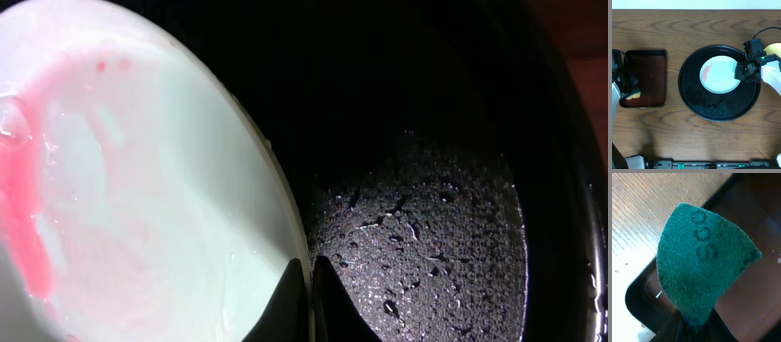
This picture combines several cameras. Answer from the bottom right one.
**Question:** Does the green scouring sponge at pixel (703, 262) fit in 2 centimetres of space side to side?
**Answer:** Nope

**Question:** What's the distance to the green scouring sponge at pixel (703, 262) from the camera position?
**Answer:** 7.7 centimetres

